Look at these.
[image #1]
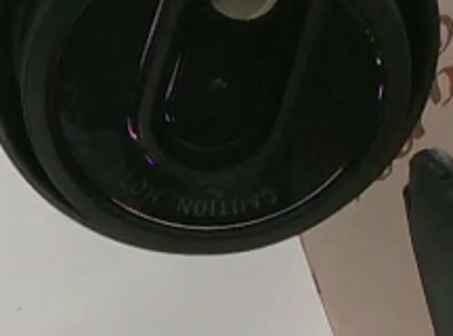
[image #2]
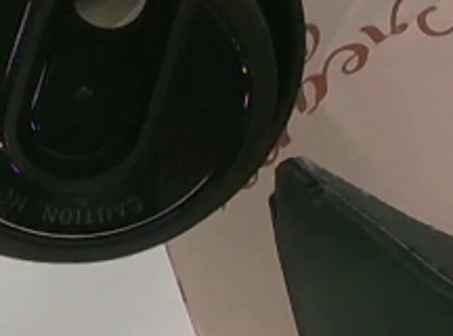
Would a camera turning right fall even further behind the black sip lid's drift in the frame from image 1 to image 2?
yes

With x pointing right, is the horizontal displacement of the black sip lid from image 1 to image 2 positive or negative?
negative

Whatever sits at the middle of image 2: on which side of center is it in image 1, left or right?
right

